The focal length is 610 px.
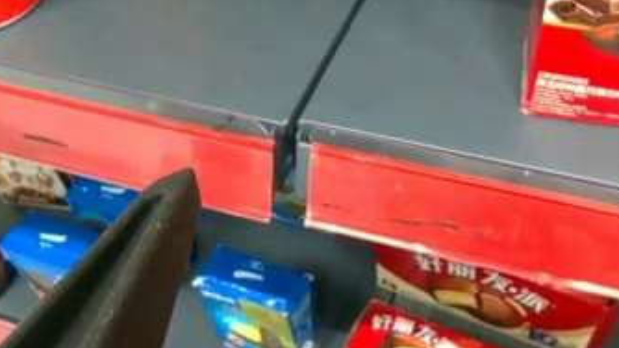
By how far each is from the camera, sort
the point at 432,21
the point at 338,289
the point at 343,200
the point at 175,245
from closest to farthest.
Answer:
the point at 175,245, the point at 343,200, the point at 432,21, the point at 338,289

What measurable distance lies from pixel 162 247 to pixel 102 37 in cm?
27.3

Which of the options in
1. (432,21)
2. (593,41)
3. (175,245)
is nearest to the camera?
(175,245)

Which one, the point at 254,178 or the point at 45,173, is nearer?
the point at 254,178

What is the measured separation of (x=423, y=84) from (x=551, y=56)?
0.07 m

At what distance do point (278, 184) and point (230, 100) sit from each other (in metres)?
0.05

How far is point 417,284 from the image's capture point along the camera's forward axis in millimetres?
649

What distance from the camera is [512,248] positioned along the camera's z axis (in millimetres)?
262

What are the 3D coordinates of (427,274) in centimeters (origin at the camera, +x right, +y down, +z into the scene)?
(12.5, 10.7, 63.1)

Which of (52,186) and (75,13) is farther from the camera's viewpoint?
(52,186)

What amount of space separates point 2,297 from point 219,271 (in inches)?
12.76

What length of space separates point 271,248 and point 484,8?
45.8cm

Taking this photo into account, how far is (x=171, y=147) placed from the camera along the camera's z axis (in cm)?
31.1

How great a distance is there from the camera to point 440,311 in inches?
25.75

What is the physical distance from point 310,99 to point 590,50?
0.13 m

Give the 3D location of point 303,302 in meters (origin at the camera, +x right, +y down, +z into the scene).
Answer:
(-0.005, 0.119, 0.559)

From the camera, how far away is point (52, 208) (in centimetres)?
80.9

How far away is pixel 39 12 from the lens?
37.6 cm

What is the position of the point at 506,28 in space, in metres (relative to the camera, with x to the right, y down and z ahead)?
(0.107, -0.079, 0.322)

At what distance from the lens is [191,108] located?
0.31 meters

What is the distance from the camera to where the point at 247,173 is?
0.990 feet

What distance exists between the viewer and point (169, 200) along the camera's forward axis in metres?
0.12

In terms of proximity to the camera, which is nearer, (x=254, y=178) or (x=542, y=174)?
(x=542, y=174)
